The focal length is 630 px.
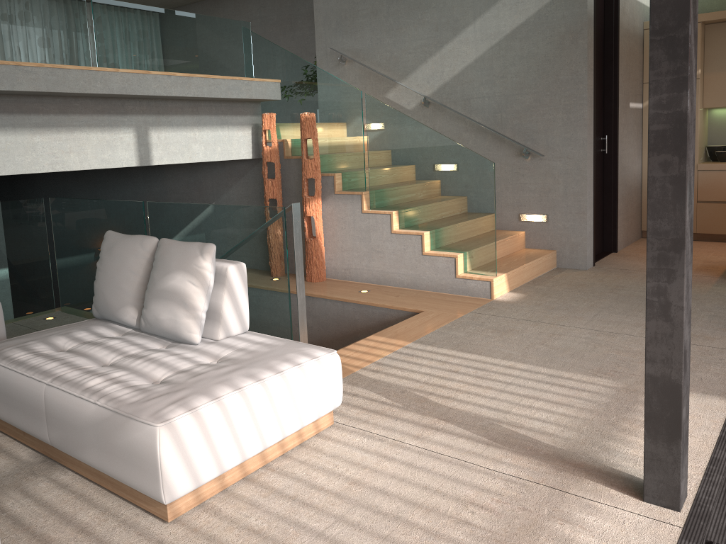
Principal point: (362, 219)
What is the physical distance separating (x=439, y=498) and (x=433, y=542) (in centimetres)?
26

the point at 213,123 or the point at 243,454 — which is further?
the point at 213,123

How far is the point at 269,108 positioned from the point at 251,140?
414 millimetres

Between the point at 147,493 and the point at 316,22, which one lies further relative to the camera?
the point at 316,22

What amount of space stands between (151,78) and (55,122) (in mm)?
806

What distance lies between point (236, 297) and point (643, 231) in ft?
20.0

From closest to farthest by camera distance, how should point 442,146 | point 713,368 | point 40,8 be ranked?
point 713,368 < point 40,8 < point 442,146

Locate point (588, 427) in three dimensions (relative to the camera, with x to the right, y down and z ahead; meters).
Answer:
(1.02, 0.94, 2.84)

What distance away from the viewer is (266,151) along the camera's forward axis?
6189 mm

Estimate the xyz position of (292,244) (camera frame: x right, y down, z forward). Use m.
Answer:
(-0.72, 0.25, 6.42)

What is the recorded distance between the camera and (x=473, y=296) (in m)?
5.23

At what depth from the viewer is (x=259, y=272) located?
12.4 feet

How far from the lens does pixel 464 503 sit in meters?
2.29

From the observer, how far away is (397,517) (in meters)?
2.23

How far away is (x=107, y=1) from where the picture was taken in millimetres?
4970

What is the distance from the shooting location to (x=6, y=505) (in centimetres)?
242

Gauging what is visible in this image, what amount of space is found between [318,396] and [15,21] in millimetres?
3545

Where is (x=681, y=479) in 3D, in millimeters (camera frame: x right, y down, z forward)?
(1109, 904, 2179)

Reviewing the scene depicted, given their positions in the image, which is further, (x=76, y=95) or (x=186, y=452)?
(x=76, y=95)

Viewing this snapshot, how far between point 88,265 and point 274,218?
215 centimetres

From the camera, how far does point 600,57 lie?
653 cm

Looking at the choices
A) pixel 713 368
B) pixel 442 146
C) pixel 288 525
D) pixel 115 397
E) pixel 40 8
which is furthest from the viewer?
pixel 442 146

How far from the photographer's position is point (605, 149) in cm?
667
